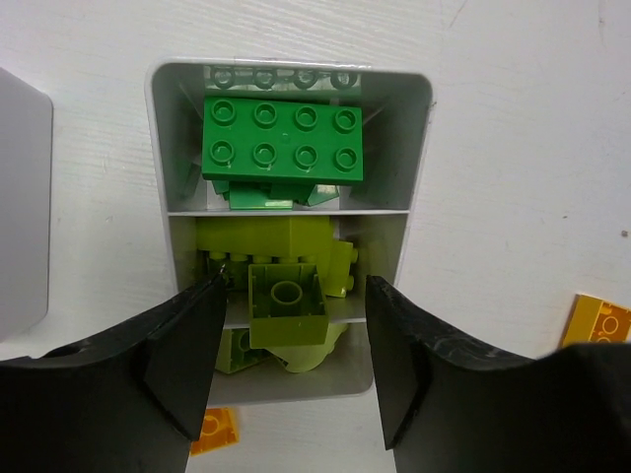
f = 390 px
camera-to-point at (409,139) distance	149 mm
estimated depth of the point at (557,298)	297 mm
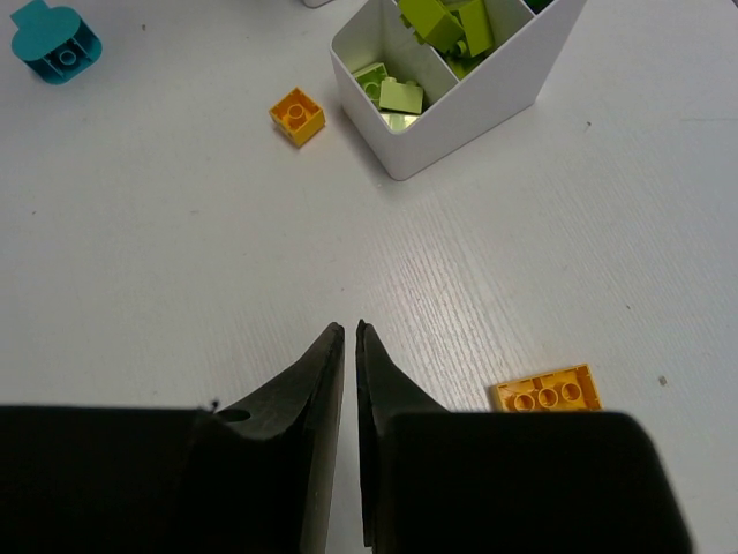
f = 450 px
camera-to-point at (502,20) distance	288 mm
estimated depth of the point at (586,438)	34 mm
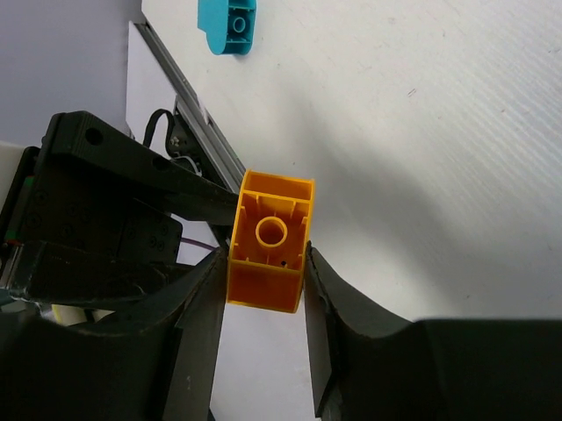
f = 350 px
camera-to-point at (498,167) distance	200 mm
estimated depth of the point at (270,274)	145 mm
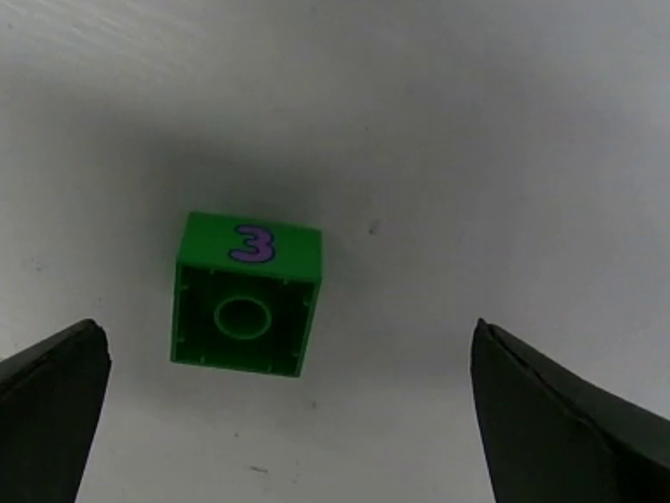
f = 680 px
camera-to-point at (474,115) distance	151 mm
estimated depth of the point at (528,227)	169 mm
